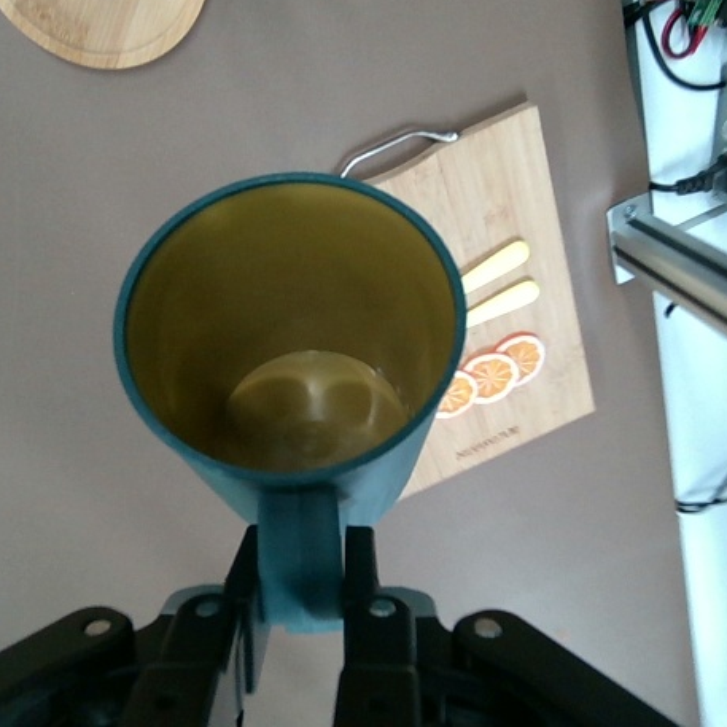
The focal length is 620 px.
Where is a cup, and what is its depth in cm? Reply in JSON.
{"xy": [287, 346], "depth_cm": 22.4}
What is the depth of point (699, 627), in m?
0.974
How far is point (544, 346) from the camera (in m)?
0.583
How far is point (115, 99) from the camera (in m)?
0.412
